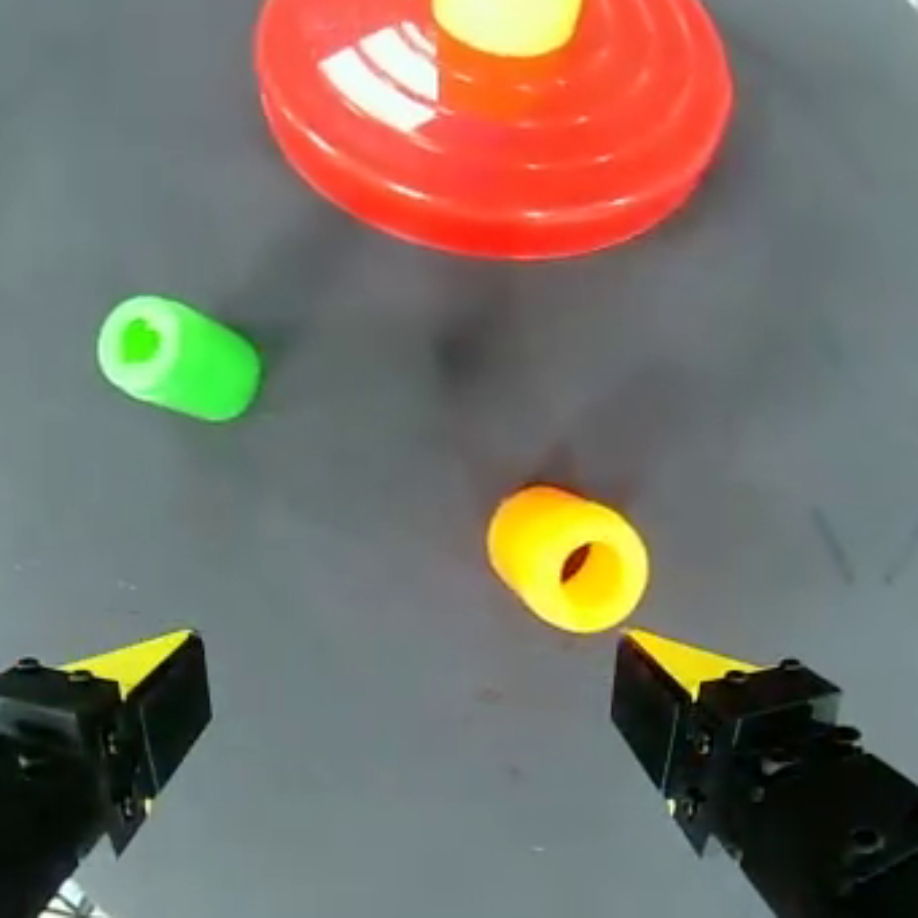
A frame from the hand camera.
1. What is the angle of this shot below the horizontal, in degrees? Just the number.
87
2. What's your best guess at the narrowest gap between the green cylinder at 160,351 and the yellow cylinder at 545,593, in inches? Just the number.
2.9
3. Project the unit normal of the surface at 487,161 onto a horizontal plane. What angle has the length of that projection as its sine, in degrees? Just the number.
4
